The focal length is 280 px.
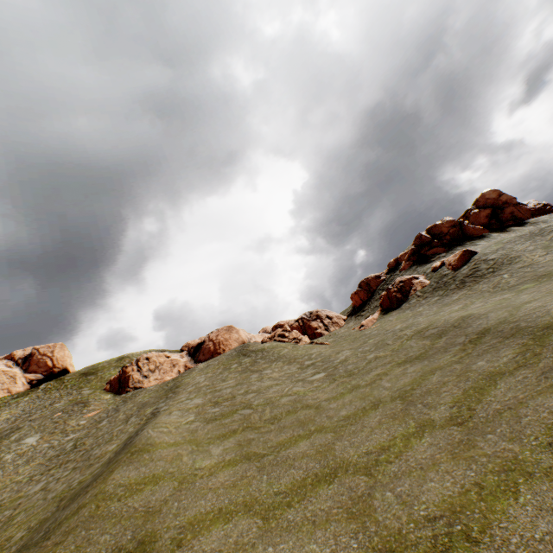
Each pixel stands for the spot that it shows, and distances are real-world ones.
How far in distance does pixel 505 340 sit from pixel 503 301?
21.9 ft

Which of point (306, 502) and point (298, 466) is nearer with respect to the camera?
point (306, 502)

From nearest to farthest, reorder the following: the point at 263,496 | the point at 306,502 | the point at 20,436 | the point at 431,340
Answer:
the point at 306,502 < the point at 263,496 < the point at 431,340 < the point at 20,436

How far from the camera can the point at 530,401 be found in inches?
289

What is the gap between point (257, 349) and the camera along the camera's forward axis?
34.7 m

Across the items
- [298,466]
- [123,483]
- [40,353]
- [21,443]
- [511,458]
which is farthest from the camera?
[40,353]

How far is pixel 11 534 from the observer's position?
1330 cm

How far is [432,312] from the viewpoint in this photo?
23062 mm

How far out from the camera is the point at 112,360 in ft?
217

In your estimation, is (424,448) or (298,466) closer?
(424,448)

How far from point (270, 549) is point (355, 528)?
6.60 ft

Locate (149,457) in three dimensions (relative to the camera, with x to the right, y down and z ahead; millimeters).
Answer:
(-5923, 8470, 12938)

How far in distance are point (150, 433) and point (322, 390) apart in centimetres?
1021

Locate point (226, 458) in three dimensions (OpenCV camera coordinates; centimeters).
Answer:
(-208, 763, 1159)

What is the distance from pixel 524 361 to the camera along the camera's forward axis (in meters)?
9.05

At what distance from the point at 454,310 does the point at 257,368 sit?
1781 cm

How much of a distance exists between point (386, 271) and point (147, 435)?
41.8 m

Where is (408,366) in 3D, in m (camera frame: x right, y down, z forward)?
(6.85, 4.70, 14.38)

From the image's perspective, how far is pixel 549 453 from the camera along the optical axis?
5.75 m

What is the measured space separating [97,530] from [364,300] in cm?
4415

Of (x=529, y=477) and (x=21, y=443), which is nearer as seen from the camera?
(x=529, y=477)

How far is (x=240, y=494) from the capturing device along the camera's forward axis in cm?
878

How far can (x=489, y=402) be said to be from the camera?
27.1 ft
